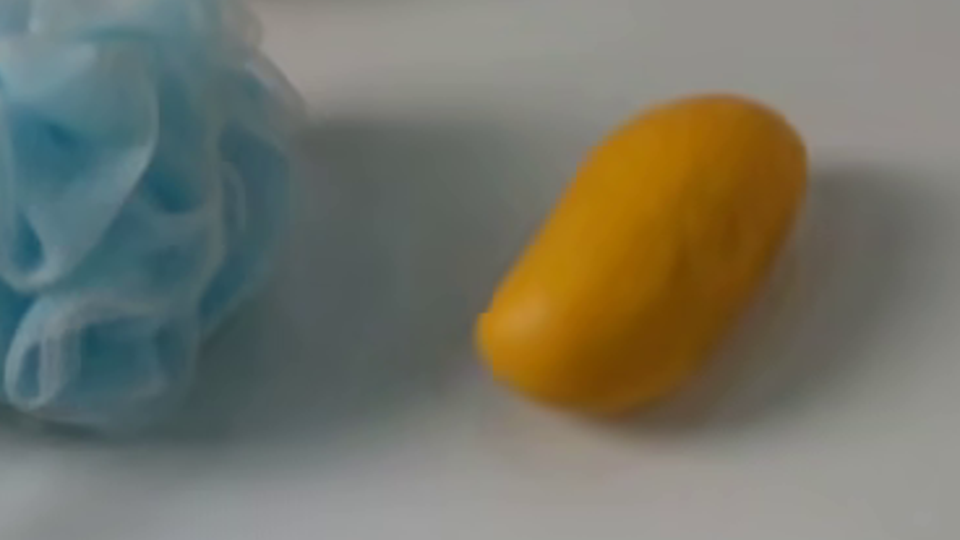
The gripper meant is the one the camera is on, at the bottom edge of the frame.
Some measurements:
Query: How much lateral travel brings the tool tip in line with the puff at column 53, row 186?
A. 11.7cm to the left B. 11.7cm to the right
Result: A
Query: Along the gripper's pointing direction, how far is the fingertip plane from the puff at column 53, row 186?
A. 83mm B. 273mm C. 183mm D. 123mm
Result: B
